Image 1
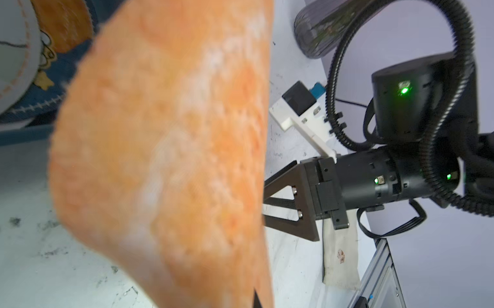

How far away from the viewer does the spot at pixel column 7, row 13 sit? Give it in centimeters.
Depth: 15.5 cm.

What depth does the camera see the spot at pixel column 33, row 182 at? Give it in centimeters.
Depth: 15.8 cm.

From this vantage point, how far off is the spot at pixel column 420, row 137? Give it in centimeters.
Its depth is about 20.2 cm.

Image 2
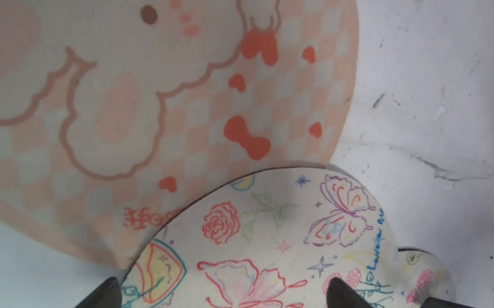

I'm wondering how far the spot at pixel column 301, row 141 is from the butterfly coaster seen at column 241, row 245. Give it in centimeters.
It's about 5.9 cm.

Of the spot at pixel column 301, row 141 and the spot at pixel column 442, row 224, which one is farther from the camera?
The spot at pixel column 442, row 224 is further away.

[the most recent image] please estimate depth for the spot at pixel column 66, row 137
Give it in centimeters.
The depth is 7.6 cm.

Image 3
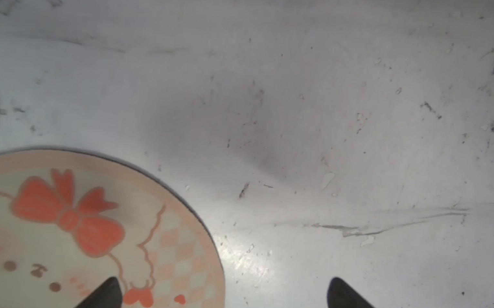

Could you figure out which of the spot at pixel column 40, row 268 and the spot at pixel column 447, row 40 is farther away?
The spot at pixel column 447, row 40, by depth.

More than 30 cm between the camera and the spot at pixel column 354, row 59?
nope

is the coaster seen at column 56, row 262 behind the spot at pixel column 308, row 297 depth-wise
nope

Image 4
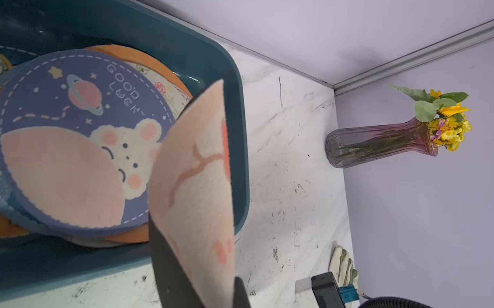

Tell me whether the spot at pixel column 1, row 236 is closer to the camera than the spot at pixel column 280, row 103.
yep

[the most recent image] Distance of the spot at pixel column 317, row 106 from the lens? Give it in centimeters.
61.7 cm from the camera.

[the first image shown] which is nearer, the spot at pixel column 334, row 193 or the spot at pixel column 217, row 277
The spot at pixel column 217, row 277 is nearer the lens.

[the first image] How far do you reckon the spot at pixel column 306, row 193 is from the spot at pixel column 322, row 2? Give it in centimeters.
roughly 41.5 cm

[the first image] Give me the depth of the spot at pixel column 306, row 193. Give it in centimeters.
21.0 cm.

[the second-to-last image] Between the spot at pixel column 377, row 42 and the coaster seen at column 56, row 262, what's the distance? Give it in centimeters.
Roughly 20.7 cm.

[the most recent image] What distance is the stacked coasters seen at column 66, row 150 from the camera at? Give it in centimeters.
Depth: 19.1 cm.

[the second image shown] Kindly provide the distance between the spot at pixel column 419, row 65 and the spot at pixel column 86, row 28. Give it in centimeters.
It's about 16.7 cm.

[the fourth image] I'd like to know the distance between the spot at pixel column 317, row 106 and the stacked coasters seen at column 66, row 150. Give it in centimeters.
Straight line: 56.8 cm.

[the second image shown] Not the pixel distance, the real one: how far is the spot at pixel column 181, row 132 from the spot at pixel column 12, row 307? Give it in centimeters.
Approximately 9.9 cm.

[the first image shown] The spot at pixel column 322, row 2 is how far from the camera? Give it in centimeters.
Roughly 46.4 cm.

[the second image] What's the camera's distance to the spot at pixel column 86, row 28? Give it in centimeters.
The depth is 7.3 cm.

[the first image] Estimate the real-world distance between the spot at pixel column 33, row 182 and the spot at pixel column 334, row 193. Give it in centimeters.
About 25.5 cm.

